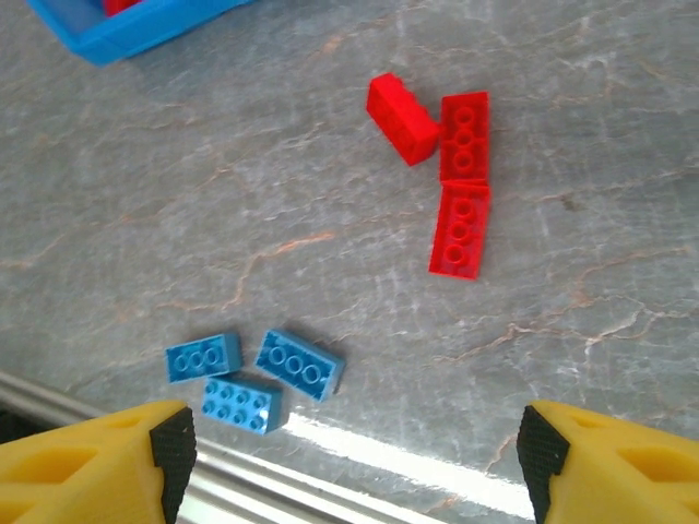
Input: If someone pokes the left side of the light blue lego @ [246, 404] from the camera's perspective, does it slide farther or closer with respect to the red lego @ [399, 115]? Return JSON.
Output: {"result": "closer"}
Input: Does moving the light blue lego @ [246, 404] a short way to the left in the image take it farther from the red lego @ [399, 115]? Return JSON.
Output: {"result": "yes"}
